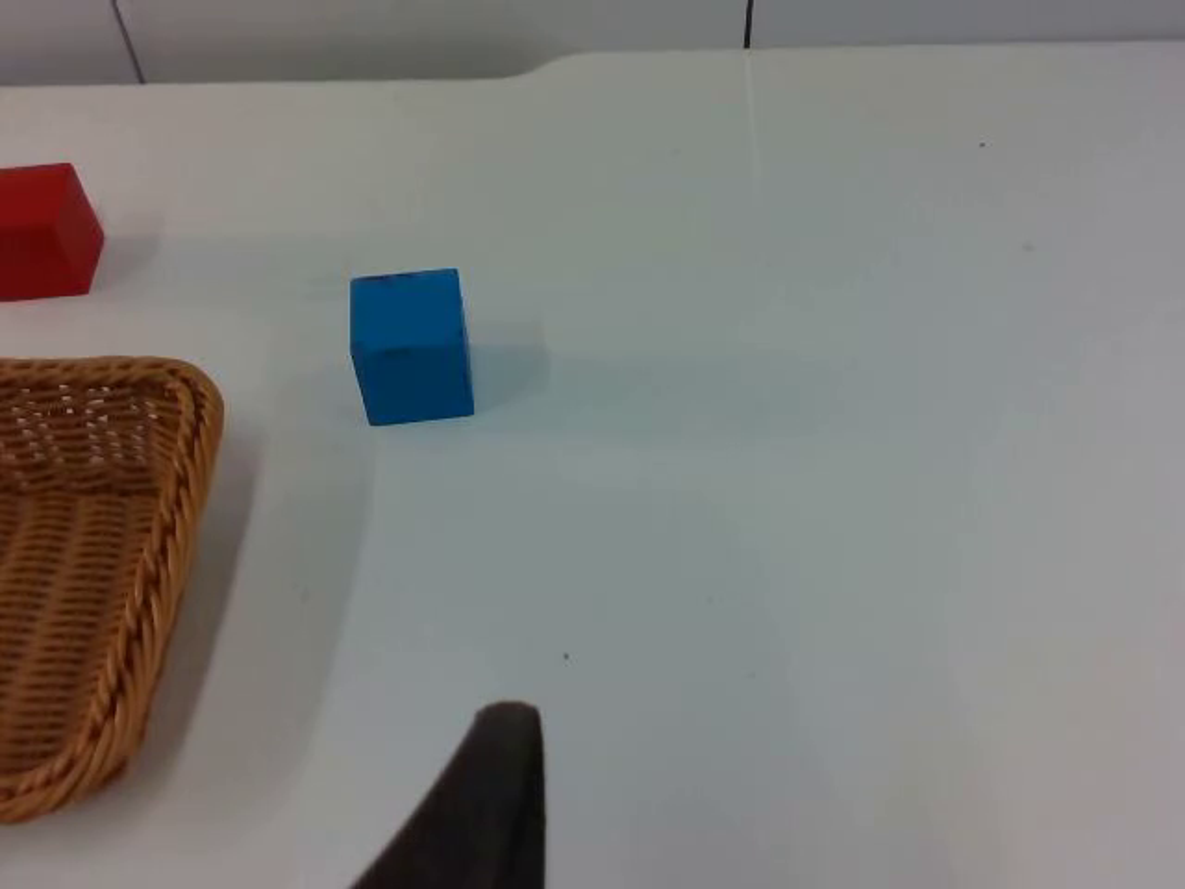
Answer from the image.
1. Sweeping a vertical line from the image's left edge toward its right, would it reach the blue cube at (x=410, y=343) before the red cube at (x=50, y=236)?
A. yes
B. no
B
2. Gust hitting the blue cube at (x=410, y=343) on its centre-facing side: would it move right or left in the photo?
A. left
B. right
A
